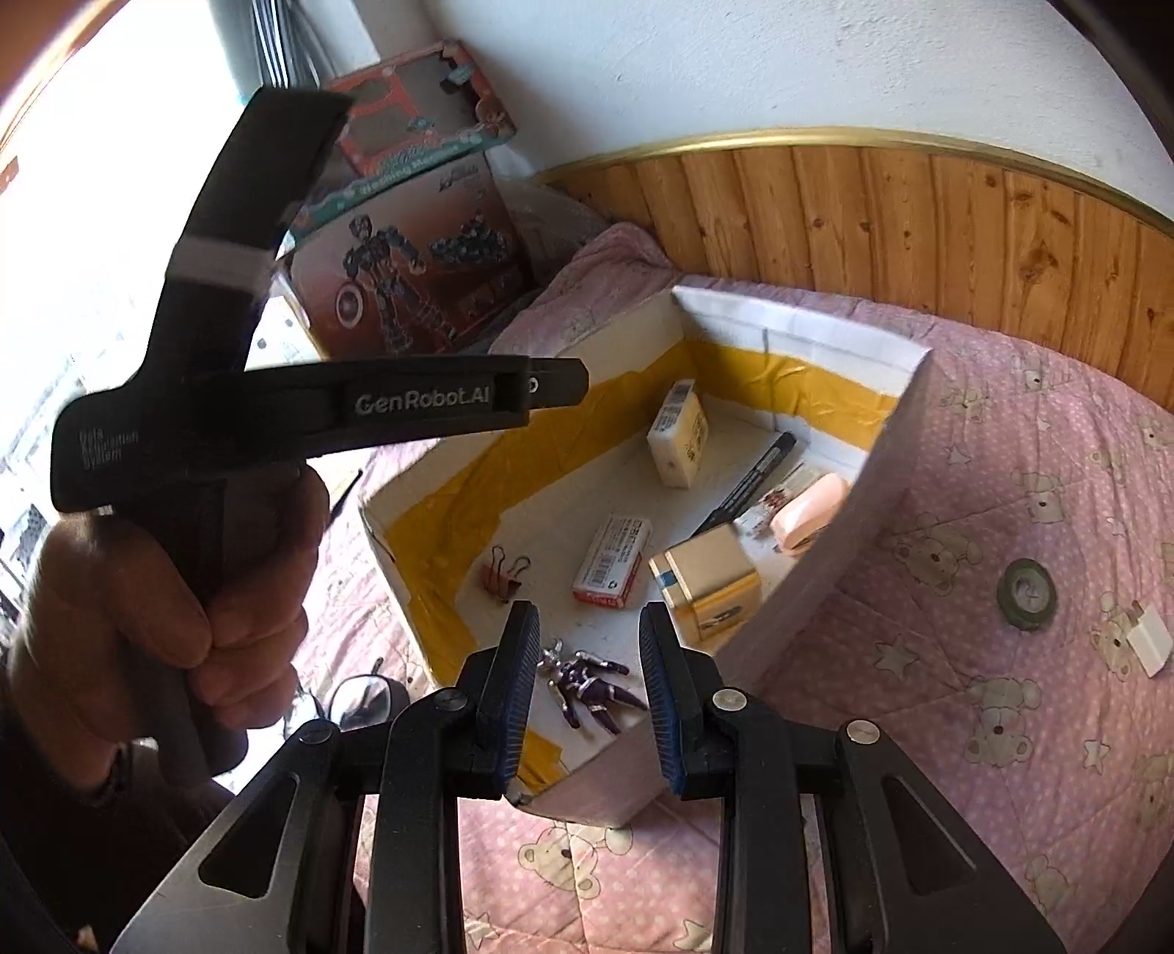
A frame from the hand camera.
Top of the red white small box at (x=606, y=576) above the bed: 0.016 meters
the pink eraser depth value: 0.262 meters
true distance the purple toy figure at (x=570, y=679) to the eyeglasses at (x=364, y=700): 0.174 meters
